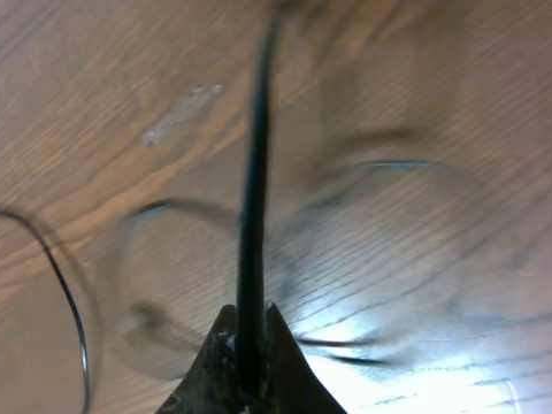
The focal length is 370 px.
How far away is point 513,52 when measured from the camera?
0.249 meters

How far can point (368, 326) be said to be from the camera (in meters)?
0.290

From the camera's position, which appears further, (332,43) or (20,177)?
(20,177)

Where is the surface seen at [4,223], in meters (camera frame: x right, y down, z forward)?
(-0.283, 0.017, 0.361)

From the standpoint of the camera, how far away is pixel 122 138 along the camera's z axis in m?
0.318

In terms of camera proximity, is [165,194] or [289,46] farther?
[165,194]

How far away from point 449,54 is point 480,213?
108 millimetres

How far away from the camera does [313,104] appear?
0.916ft

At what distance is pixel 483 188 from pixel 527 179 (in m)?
0.025

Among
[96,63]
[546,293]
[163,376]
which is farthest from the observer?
[163,376]

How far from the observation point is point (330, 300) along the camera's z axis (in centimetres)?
29.4

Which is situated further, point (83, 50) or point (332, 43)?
point (83, 50)

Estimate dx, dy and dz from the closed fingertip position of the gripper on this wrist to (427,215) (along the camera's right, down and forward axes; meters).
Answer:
(0.114, -0.028, 0.177)

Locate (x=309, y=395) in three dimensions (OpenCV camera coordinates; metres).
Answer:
(0.005, 0.028, 0.056)

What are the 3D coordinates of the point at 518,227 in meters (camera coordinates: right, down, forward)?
(0.158, 0.013, 0.260)

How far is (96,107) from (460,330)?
0.344m

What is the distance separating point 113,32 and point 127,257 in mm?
198

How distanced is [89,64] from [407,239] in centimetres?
30.3

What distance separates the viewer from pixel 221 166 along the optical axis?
30.1cm

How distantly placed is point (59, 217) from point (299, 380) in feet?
1.168

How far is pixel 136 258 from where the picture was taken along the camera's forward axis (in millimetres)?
329

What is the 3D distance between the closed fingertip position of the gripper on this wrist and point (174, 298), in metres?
0.249

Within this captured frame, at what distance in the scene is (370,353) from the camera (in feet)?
0.958

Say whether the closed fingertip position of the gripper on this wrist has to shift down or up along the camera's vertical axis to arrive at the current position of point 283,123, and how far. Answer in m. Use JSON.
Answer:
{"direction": "up", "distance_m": 0.098}

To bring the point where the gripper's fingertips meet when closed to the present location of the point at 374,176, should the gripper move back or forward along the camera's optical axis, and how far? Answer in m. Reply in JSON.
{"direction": "forward", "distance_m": 0.182}

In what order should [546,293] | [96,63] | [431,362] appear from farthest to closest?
[96,63] > [431,362] > [546,293]

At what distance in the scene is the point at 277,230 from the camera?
0.297 m
